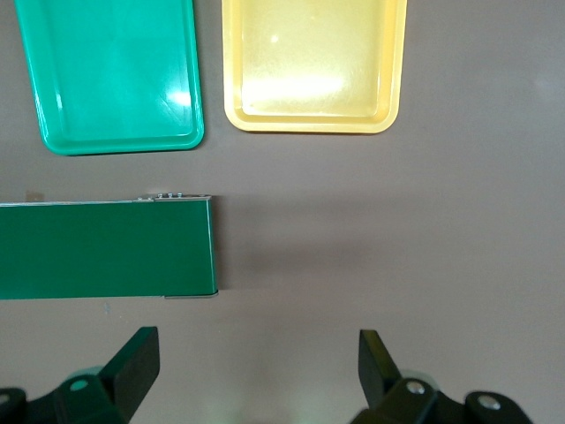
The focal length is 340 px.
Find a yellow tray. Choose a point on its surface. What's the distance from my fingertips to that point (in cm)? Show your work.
Where the fingertips would meet: at (262, 337), depth: about 16.4 cm
Yellow tray: at (312, 65), depth: about 52.6 cm
Forward = object depth - fingertip depth = 52.6 - 16.4 = 36.2 cm
Right of the fingertips: about 5.4 cm
Down from the fingertips: about -28.8 cm
Total distance = sqrt(forward^2 + right^2 + down^2) = sqrt(36.2^2 + 5.4^2 + (-28.8)^2) = 46.6 cm
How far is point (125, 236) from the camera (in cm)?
51.0
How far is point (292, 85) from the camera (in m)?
0.532
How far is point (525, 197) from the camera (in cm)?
57.3
